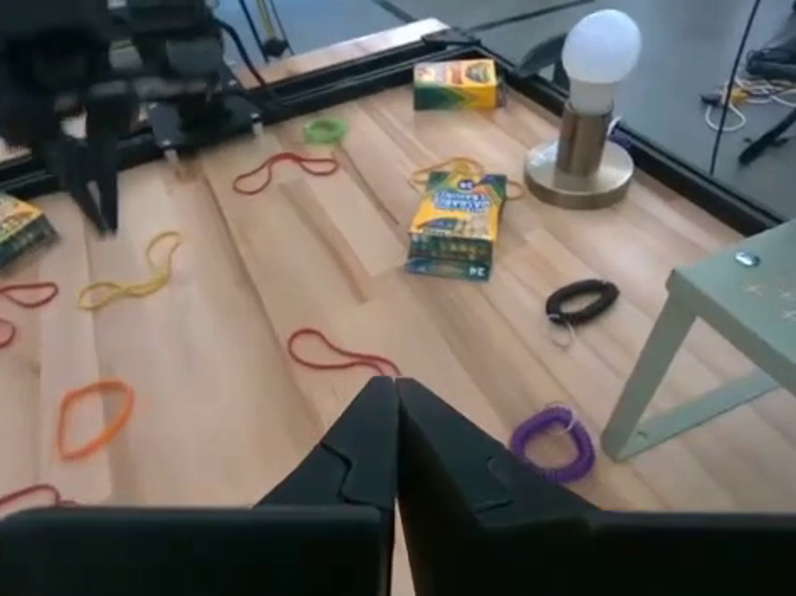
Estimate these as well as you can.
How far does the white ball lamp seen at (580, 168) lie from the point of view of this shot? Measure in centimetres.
Approximately 49.8 centimetres

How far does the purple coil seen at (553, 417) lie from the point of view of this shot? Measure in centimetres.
Approximately 35.0 centimetres

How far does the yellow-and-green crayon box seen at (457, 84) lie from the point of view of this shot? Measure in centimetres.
Approximately 63.7 centimetres

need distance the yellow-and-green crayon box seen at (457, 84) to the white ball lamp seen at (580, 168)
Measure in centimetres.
Approximately 21.0 centimetres

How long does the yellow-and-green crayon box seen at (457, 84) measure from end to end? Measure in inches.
Approximately 3.9 inches

